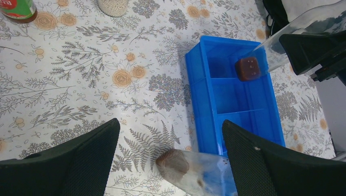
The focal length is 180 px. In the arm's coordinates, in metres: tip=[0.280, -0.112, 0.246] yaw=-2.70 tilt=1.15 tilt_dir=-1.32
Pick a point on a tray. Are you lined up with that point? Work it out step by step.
Tray: pixel (193, 82)
Going straight down, the gripper lands at: (126, 134)
Offset right in the image ≈ 0.145 m
Offset up in the image ≈ 0.124 m
Image right, in the arm's axes = (cos(yaw), sin(yaw)) = (cos(-2.70), sin(-2.70)) = (-0.904, -0.427)
Image up, in the arm's axes = (-sin(yaw), cos(yaw)) = (0.427, -0.904)
Move = offset right · image right + offset up · image up = 0.145 · (-0.904, -0.427) + 0.124 · (0.427, -0.904) = (-0.078, -0.174) m
New position = tip + move = (0.280, -0.112) + (-0.078, -0.174) = (0.202, -0.286) m
Distance to move = √((-0.078)² + (-0.174)²) = 0.191 m
Lined up (within 0.02 m)? 0.191 ≥ 0.02, so no
